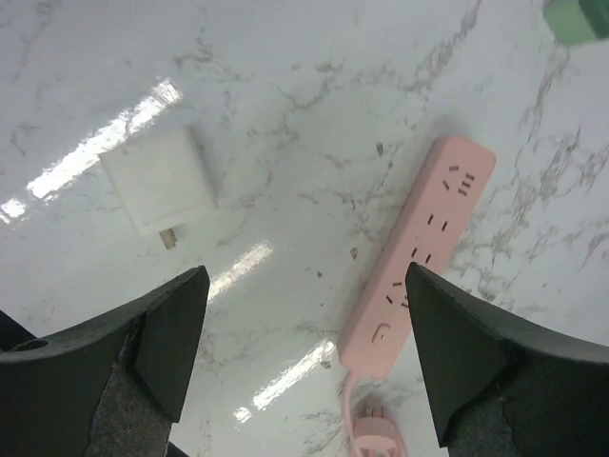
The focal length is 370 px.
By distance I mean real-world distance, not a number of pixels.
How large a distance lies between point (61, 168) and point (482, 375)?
0.854 ft

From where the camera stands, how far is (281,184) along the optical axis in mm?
277

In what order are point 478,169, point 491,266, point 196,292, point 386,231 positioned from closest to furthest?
point 196,292 → point 478,169 → point 386,231 → point 491,266

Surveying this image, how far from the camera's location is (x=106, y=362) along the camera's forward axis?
7.6 cm

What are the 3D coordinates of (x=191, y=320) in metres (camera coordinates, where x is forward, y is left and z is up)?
(0.128, 0.041, -0.031)

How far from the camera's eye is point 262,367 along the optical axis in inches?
12.28

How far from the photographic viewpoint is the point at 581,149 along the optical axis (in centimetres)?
34.4

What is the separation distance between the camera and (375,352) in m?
0.301

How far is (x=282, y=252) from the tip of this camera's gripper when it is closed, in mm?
143

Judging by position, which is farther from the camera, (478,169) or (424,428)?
(424,428)

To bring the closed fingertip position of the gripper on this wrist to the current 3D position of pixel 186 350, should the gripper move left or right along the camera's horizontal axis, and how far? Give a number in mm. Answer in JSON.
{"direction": "left", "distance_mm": 39}

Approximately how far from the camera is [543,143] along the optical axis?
0.331 metres

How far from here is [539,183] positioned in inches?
13.40

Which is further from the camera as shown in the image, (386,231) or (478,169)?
(386,231)

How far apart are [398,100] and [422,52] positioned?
39 millimetres

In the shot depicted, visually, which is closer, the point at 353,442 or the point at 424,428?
the point at 353,442

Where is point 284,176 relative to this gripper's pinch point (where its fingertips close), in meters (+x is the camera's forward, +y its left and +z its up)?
(0.126, 0.018, 0.058)

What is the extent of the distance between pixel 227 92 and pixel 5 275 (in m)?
0.191

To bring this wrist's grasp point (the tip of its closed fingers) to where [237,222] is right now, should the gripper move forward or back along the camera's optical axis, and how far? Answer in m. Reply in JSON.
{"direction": "forward", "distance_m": 0.126}

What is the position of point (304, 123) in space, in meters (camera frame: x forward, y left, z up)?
(0.270, 0.004, 0.077)

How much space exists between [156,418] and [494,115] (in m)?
0.322

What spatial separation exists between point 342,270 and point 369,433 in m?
0.149

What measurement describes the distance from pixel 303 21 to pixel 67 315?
26.2 centimetres

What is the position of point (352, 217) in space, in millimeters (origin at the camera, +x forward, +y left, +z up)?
(299, -34, 10)

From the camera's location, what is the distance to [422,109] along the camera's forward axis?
0.291m

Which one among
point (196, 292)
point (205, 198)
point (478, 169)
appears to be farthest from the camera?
point (478, 169)

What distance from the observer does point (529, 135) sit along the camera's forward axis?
1.064 ft
